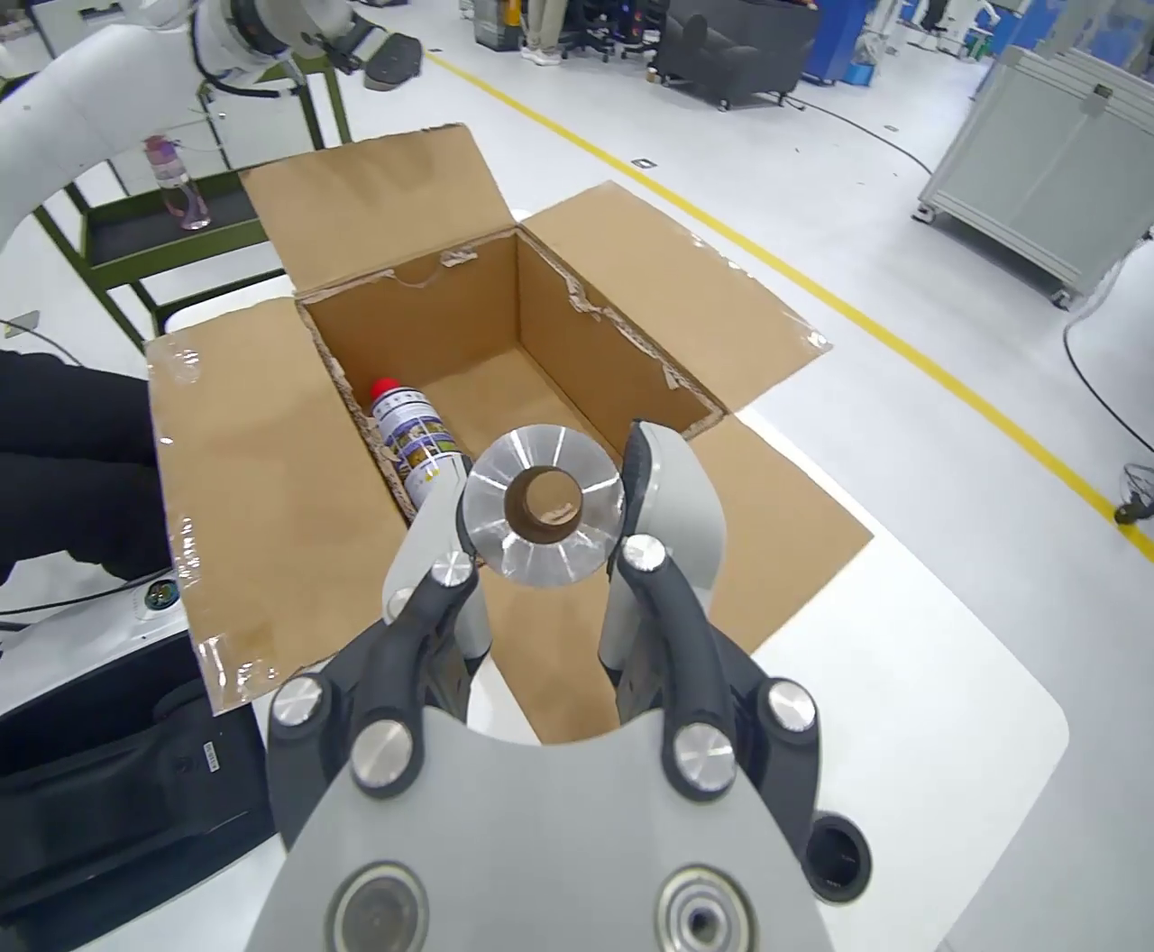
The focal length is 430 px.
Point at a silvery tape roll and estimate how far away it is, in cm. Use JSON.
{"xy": [515, 536], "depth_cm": 11.1}
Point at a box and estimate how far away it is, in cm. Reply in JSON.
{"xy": [590, 315], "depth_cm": 40.0}
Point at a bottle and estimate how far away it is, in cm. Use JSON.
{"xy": [182, 196], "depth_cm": 94.1}
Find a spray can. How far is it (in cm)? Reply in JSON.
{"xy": [418, 441], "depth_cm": 39.9}
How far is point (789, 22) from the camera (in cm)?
282.6
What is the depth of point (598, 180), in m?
2.24
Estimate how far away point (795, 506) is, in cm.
26.4
